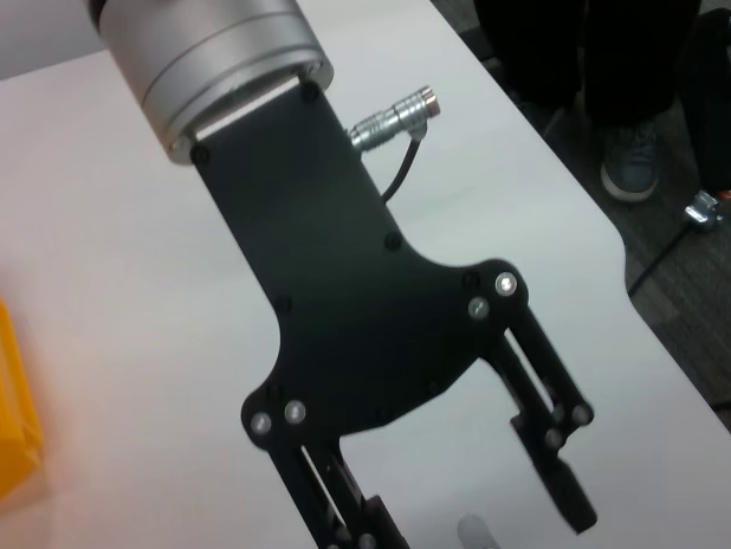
- farther from viewpoint point [185, 296] vs point [496, 387]: point [185, 296]
- point [124, 385] or point [504, 276] in front: point [504, 276]
- farther target (point [681, 350], point [73, 522]): point [681, 350]
- point [496, 451] depth: 38.2 centimeters
- est. distance point [185, 296] to point [73, 522]: 15.2 centimeters
